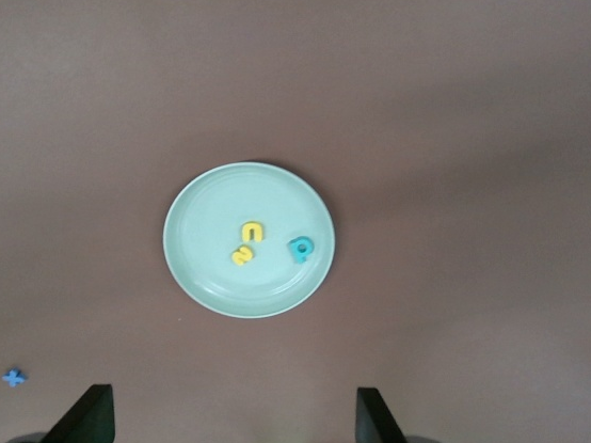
Operator: Tell me the width of the round mint-green plate at (234, 195) in the real world.
Robot: Close to 19.7 cm.
